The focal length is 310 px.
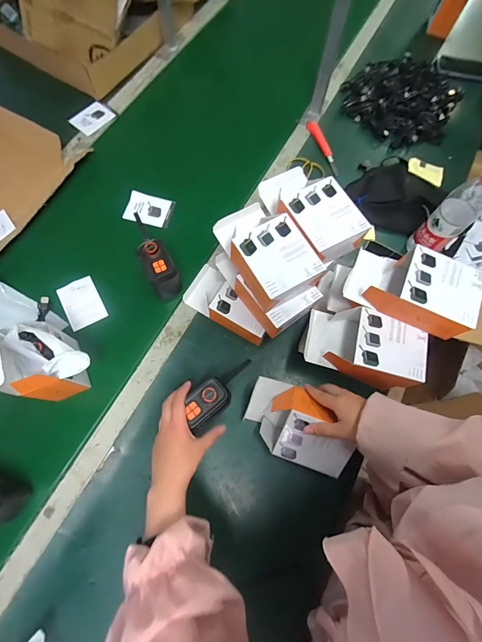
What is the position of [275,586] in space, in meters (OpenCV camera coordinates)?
(0.054, 0.416, 0.489)

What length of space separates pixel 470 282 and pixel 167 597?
0.542 meters

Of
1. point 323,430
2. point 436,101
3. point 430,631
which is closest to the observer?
point 430,631

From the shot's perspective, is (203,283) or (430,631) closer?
(430,631)

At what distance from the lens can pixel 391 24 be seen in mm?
948

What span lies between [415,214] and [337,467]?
1.855 ft

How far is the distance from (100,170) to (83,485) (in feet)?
2.118

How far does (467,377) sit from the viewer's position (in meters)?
1.186

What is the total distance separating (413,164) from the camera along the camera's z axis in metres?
0.765

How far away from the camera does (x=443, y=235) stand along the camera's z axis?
0.596 metres

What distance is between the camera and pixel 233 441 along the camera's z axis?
1.774 ft

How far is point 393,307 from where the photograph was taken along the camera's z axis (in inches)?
18.72

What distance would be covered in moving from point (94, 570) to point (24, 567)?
0.344 feet

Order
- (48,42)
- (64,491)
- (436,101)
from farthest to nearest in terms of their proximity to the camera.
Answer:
(436,101), (48,42), (64,491)

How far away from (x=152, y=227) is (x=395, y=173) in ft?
1.890

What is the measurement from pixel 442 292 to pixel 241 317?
0.311 meters

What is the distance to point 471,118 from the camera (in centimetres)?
82.1

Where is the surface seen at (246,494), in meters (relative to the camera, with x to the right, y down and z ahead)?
(0.009, 0.290, 0.522)

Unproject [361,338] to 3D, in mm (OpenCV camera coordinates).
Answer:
(188, 28, 487)

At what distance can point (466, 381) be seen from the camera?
3.921 feet

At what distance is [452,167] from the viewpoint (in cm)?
77.5

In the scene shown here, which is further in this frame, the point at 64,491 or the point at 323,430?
the point at 64,491

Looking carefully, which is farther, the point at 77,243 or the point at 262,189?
the point at 77,243
